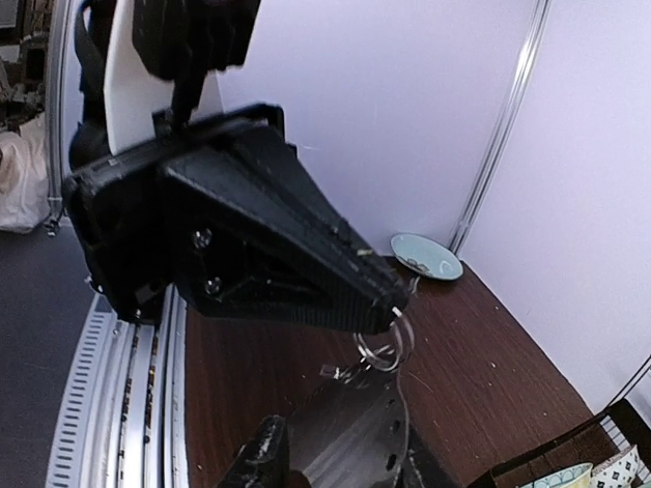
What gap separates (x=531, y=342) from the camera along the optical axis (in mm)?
662

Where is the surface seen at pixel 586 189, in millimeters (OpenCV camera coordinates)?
(534, -112, 579)

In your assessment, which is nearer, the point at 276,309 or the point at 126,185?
the point at 126,185

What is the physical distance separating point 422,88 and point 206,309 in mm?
741

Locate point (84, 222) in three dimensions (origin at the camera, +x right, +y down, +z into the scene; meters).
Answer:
(-0.078, -0.007, 0.096)

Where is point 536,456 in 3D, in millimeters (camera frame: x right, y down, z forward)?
(295, 299, 369)

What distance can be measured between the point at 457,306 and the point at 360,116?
46.2 cm

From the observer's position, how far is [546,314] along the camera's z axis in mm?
652

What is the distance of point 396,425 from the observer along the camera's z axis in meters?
0.09

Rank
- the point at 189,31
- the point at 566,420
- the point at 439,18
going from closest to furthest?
1. the point at 189,31
2. the point at 566,420
3. the point at 439,18

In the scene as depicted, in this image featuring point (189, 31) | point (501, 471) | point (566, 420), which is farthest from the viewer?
point (566, 420)

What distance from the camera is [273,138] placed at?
11.8 centimetres

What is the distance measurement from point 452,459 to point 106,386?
1.508 feet

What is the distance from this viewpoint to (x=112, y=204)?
0.09 m

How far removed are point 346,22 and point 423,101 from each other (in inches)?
9.83

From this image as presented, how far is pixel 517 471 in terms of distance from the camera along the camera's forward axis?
1.204 feet

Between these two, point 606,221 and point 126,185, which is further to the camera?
point 606,221

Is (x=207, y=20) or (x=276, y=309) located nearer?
(x=207, y=20)

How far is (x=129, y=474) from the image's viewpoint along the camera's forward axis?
0.28 m

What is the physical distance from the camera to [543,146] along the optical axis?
2.257ft

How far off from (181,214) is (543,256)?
30.79 inches

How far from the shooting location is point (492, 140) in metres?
0.82

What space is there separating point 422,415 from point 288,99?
2.006ft
